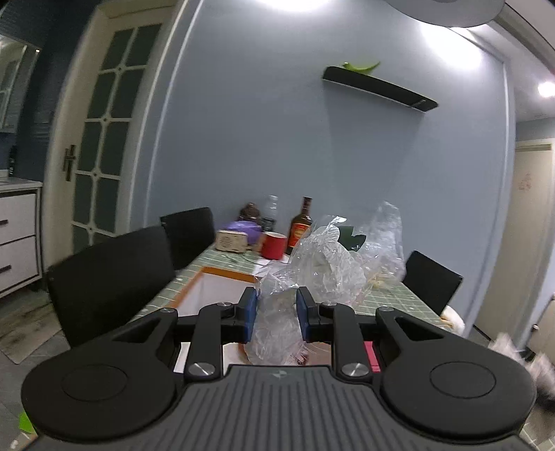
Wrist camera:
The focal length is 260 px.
Measure the red cup @ (273, 245) to the point @ (208, 277), straight line. (Unit: mm) No need to be exact. Leave out the unit.
Answer: 514
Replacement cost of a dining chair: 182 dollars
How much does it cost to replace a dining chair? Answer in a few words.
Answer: 182 dollars
depth from camera for the point @ (208, 277)
(Unit: mm) No need to be exact. Leave out the unit.
Answer: 457
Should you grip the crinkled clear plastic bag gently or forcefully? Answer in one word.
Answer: Gently
How far is the surface at (294, 132) from where the picture was taken? (Unit: mm) No need to be exact. Leave out the unit.
Answer: 1175
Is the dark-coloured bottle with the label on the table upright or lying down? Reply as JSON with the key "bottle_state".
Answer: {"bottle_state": "upright"}
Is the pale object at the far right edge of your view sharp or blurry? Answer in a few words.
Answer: It is blurry.
